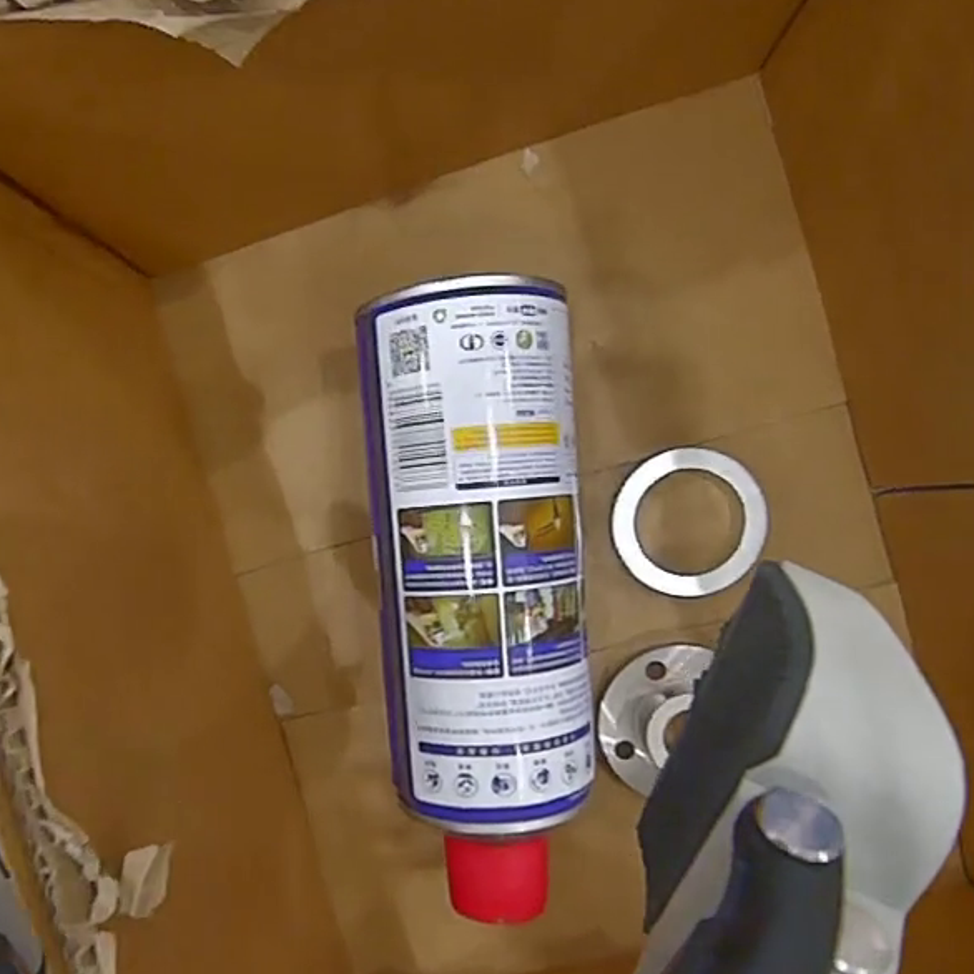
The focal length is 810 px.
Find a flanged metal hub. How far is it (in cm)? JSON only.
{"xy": [650, 707], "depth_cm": 27.9}
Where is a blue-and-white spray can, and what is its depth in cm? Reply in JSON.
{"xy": [482, 559], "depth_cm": 23.2}
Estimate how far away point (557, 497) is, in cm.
24.0
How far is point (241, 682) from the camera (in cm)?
28.5
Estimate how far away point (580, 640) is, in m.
0.245
